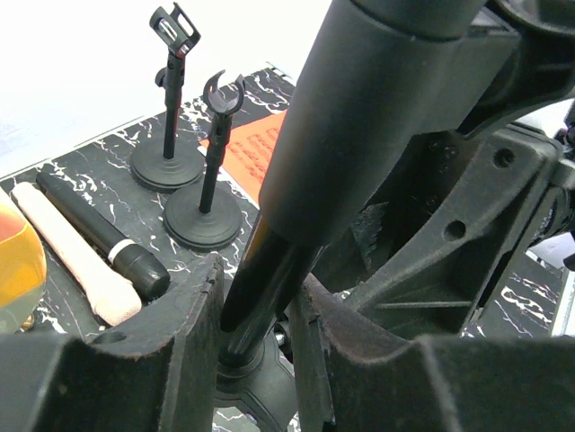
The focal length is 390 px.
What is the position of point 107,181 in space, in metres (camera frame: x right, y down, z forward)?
(-0.261, -0.050, 0.545)

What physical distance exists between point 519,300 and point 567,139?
531 millimetres

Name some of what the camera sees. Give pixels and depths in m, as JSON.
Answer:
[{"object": "cream microphone", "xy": [76, 261], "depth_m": 0.426}, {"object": "black microphone", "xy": [103, 238], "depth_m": 0.453}]

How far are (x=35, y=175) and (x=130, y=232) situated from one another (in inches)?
6.34

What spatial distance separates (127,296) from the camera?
1.343 ft

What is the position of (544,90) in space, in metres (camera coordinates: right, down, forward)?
(0.056, -0.027, 0.088)

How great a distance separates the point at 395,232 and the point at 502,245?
2.55 inches

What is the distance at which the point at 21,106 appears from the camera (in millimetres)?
480

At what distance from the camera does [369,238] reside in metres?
0.21

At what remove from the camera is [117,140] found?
59.8 centimetres

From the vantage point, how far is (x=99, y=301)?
40.0 cm

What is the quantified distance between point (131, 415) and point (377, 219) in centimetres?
17.0

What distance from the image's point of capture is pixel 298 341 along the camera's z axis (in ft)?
0.32

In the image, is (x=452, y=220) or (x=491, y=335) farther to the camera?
(x=491, y=335)

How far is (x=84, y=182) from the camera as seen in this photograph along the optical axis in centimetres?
53.2

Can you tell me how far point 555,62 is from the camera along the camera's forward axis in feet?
0.28

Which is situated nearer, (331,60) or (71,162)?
(331,60)

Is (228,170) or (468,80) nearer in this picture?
(468,80)
